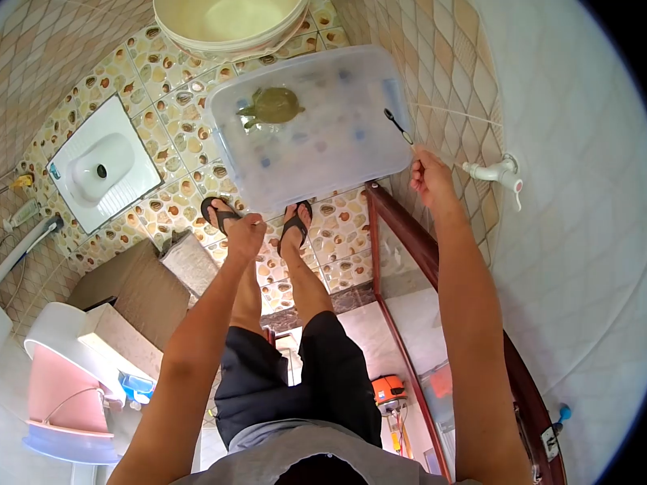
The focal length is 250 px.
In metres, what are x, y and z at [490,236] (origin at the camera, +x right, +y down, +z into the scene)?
(0.355, -0.016, 0.441)

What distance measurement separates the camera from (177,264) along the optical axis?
2.927 feet

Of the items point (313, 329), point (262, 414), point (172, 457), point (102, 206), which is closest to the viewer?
point (172, 457)

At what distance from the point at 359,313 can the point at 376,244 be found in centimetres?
47.7

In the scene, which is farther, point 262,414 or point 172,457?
point 262,414

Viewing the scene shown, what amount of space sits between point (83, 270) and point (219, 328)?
1.165 meters

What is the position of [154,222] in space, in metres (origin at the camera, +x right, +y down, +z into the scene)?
(-0.667, -0.084, 0.826)

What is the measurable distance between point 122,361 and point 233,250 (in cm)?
52.9

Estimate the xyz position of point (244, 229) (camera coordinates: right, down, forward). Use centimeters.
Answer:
(-14.9, -2.6, 46.1)

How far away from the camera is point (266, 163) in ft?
2.606

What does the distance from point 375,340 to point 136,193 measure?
154.7cm

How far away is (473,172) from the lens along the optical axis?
1.051ft

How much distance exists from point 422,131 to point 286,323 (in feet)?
3.605

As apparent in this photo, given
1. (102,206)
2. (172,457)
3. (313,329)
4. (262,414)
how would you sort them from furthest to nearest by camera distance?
1. (102,206)
2. (313,329)
3. (262,414)
4. (172,457)

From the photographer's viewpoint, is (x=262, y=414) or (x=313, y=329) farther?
(x=313, y=329)

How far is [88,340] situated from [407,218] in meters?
0.954

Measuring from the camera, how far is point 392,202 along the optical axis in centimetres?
70.9

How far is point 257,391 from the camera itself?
0.484 metres

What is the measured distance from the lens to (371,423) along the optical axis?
44.0 cm

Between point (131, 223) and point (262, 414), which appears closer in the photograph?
point (262, 414)

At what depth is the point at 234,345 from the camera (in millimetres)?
505

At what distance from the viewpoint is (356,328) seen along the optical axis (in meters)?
1.332

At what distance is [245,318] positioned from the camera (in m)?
0.629
